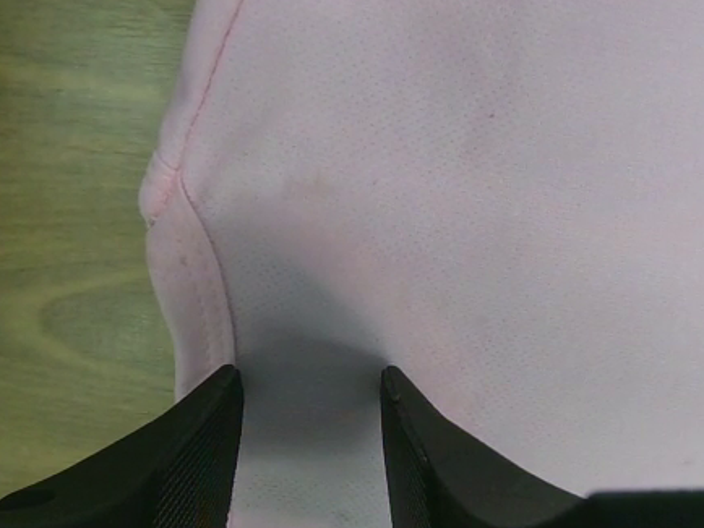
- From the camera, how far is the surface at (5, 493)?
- Estimated at 157 mm.
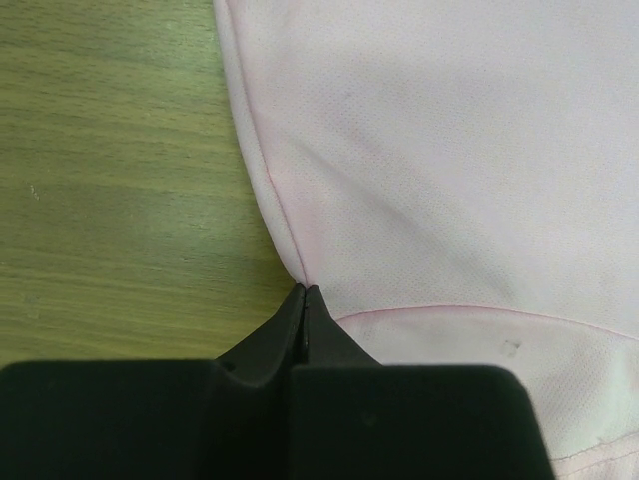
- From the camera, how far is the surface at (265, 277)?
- Estimated at 158 mm.
